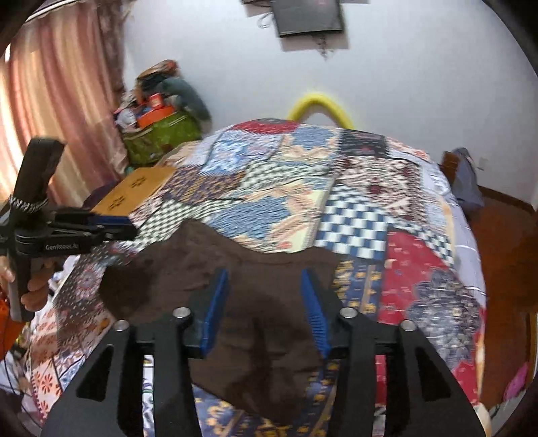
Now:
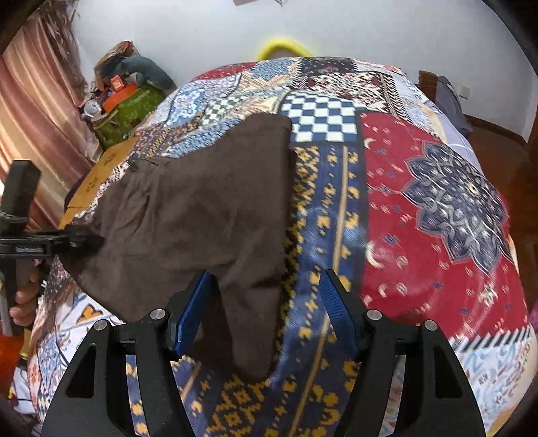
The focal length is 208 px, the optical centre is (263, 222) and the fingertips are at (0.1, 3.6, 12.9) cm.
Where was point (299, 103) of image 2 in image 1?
[340, 206]
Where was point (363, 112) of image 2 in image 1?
[391, 230]
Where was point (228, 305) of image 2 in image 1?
[272, 378]
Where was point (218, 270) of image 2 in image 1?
[269, 355]
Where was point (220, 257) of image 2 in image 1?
[270, 347]
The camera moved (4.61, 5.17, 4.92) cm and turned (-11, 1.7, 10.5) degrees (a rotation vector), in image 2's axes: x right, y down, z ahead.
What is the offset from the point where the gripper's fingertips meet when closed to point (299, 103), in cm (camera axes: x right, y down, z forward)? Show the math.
Same point in image 1: (340, 206)
Lens distortion: too large to triangulate
Depth by eye ≈ 21.9 cm
Right of the camera ≈ 4.3 cm
Down from the camera ≈ -14.4 cm
From the fingertips = (right, down, depth) − fingertips = (4.3, -14.4, 21.9) − (0.1, 3.6, 12.9) = (4.2, -18.0, 9.0) cm
If I closed now, would that point be between the fingertips? no
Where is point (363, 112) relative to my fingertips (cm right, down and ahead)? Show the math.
Same point in image 1: (391, 230)
Lens distortion: too large to triangulate
Depth by eye ≈ 17.9 cm
Right of the camera ≈ 10.6 cm
Down from the camera ≈ -11.6 cm
From the fingertips = (right, down, depth) − fingertips = (10.6, -11.6, 17.9) − (0.1, 3.6, 12.9) = (10.5, -15.2, 5.0) cm
If I closed now, would that point be between the fingertips? no
